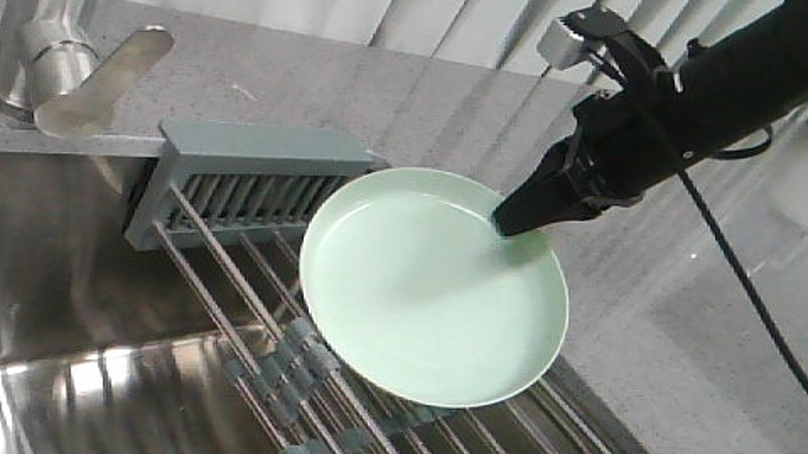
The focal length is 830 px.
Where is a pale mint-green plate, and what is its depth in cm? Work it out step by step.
Location: (447, 311)
Edge pixels: (333, 196), (532, 380)
Span in pixels = √((532 - 333)² + (380 - 196)²) = 271 px
Actual span ≈ 17.5 cm
Distance from the camera = focal length · actual span / span in pixels = 830 · 17.5 / 271 = 53.6 cm
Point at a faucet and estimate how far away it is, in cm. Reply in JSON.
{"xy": [46, 78], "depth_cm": 43.3}
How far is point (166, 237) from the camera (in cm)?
56.5
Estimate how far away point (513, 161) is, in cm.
84.0
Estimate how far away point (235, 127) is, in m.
0.594
